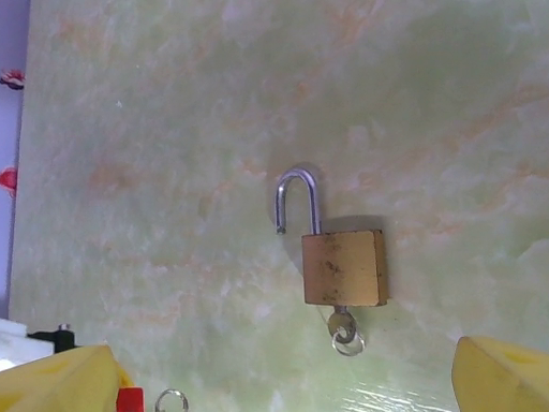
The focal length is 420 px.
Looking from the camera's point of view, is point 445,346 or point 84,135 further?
point 84,135

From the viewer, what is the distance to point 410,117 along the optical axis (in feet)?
0.722

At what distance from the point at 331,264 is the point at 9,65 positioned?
29.50 inches

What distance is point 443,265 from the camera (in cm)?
20.3

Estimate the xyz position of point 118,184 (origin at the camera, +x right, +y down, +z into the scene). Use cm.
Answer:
(-15.8, -2.2, 42.2)

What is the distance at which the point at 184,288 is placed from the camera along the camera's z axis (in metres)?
0.338

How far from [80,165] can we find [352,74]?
0.364 m

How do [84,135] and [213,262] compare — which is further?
[84,135]

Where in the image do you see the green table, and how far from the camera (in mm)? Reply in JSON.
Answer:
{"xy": [466, 69], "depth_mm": 202}

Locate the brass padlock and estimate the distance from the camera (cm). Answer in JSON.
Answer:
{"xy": [343, 267], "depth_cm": 22.2}

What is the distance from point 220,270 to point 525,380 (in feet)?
0.836

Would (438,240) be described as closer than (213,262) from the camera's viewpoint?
Yes

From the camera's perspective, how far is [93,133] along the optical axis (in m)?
0.468

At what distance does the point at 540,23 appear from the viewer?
182 millimetres

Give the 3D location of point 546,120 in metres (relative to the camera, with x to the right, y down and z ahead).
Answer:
(0.118, -0.037, 0.178)

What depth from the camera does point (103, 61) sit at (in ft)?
1.533

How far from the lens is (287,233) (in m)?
0.270

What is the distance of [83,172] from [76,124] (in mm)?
65

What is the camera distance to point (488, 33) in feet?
0.643
